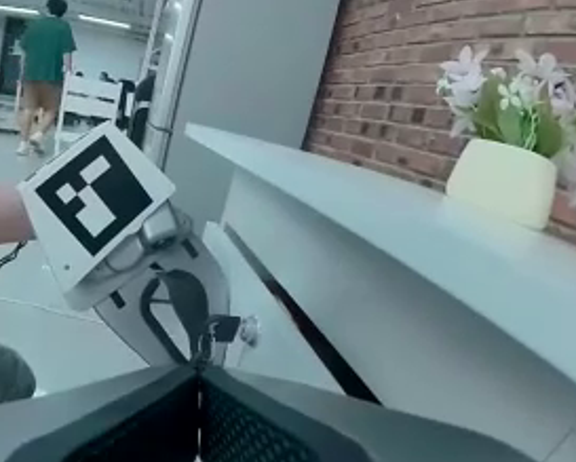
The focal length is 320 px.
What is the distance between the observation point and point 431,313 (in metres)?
0.13

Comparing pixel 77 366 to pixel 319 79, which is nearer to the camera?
pixel 77 366

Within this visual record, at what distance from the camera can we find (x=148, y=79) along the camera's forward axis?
189.9 centimetres

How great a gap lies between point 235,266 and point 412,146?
29.57 inches

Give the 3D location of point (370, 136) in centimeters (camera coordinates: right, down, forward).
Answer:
(27.1, -29.9, 101.7)

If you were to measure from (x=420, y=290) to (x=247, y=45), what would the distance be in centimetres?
108.5

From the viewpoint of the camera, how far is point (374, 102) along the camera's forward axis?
3.314 feet

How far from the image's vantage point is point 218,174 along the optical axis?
1114mm

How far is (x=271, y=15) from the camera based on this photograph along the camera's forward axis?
98.0 cm

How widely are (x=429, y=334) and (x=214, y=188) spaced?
1.07m

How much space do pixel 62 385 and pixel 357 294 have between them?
0.90 meters

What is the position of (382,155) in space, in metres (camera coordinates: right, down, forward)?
(0.291, -0.224, 0.964)

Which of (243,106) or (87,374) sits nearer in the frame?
(87,374)

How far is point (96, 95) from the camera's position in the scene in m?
1.72

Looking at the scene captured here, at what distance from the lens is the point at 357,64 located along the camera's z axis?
3.567 feet

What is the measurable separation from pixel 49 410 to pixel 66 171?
0.14 meters

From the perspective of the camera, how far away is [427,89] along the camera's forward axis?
83.2cm

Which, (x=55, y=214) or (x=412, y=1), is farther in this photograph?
(x=412, y=1)

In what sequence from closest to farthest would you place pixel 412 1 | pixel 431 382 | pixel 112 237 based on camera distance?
pixel 431 382 → pixel 112 237 → pixel 412 1

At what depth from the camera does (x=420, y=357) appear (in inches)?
5.17

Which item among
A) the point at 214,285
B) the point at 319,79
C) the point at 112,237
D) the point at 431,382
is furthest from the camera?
the point at 319,79

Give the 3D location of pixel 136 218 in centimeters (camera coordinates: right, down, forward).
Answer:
(-9.3, -0.7, 18.1)

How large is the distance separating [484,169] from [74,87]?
86.25 inches
